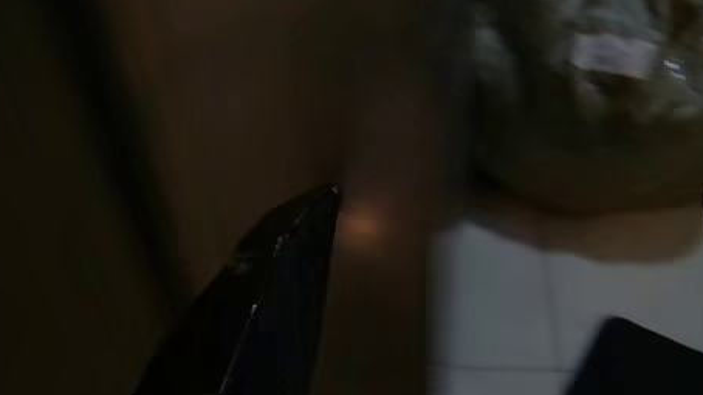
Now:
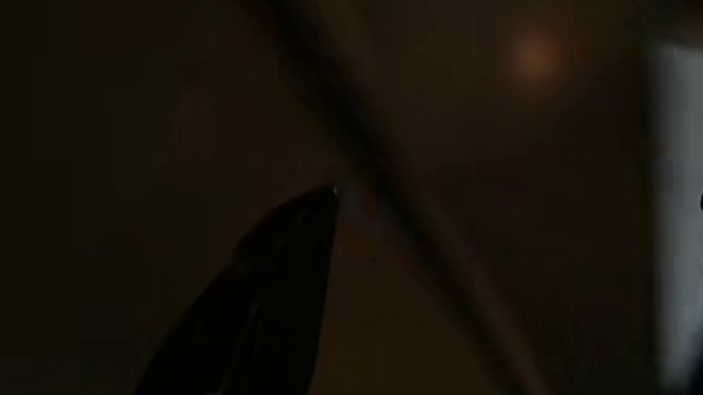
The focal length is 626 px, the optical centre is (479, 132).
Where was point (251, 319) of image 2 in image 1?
on the gripper
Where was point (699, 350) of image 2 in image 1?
out of view
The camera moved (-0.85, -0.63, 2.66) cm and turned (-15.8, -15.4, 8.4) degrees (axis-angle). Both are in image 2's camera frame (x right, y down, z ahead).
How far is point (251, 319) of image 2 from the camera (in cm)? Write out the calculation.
In image 1: it moves with the camera, so can't triangulate
Depth ≈ 7.7 cm
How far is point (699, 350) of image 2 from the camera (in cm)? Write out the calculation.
In image 1: out of view, so can't triangulate
Depth ≈ 81.0 cm
